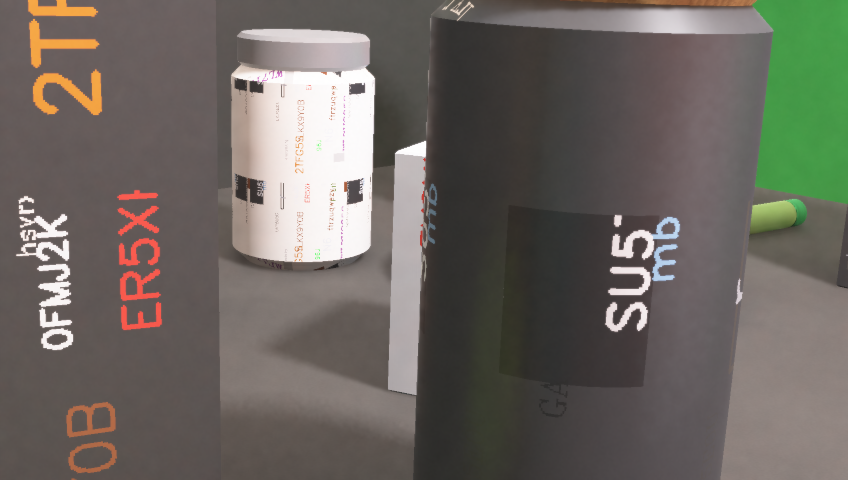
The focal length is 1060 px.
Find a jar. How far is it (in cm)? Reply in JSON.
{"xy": [302, 148], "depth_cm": 48.1}
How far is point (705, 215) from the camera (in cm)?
21.1
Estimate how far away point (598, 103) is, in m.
0.200
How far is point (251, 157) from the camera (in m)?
0.489
